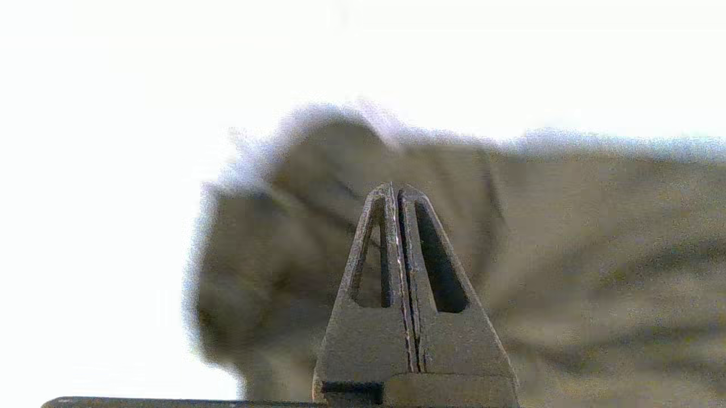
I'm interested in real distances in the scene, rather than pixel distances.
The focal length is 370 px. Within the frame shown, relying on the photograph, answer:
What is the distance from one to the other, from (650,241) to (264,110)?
0.21 metres

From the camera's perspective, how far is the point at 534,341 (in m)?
0.19

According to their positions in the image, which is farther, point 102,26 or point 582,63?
point 582,63

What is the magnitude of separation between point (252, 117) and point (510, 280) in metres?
0.14

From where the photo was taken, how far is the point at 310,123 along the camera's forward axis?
161 mm

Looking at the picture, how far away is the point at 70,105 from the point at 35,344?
112 mm

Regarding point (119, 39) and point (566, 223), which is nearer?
point (119, 39)

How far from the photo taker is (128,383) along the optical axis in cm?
18.2

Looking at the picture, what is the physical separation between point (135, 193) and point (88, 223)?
2.4 cm

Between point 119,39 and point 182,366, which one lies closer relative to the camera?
point 119,39

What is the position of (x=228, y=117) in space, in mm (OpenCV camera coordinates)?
(-56, -38, 154)

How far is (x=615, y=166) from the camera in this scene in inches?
7.22

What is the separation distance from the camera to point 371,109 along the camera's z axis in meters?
0.17

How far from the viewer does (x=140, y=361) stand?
6.98 inches

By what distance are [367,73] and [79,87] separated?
0.373 ft

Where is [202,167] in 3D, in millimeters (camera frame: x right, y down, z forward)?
(-68, -17, 157)

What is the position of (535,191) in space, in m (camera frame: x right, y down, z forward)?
(0.084, -0.008, 0.179)

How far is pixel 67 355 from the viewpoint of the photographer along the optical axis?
17.2 centimetres

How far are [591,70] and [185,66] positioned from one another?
0.620ft

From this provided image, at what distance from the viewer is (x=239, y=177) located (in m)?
0.16

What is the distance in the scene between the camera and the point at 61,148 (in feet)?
0.48
